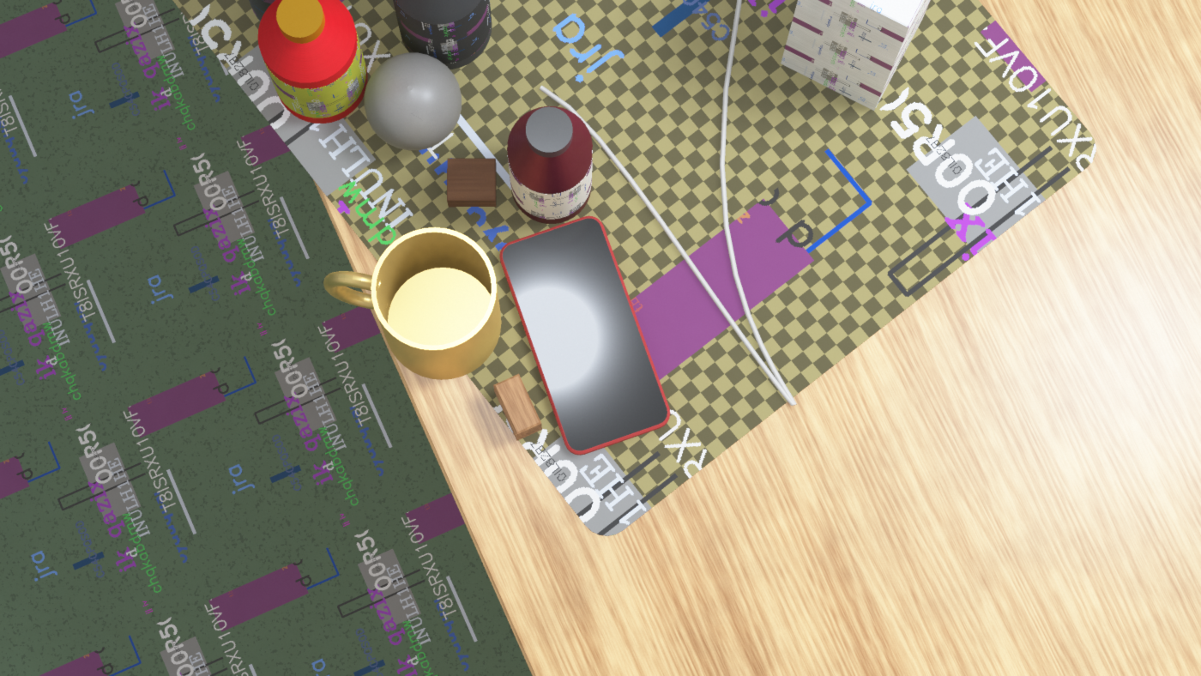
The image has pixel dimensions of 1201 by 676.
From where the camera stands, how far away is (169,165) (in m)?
2.465

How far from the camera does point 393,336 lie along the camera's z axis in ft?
5.425

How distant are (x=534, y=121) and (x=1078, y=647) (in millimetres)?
509

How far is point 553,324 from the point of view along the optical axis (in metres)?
1.758

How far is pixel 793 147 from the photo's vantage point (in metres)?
1.792

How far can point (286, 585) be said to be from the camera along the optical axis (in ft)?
7.845

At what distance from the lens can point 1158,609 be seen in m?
1.736

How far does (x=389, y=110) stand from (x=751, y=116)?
0.255 metres

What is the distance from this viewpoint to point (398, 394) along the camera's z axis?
2.426m

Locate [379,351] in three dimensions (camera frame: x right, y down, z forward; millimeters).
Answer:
(-209, 13, 2433)

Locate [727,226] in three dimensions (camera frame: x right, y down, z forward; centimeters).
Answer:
(8.7, -7.7, 177.7)

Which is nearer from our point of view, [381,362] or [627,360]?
[627,360]

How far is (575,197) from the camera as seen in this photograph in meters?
1.728

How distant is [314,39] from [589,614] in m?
0.423

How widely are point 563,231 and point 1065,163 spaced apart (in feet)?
1.158

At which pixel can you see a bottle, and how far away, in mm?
(550, 164), 1663 mm

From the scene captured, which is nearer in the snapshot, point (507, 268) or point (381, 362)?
point (507, 268)

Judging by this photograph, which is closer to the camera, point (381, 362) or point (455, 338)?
point (455, 338)

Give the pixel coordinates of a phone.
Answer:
(584, 335)
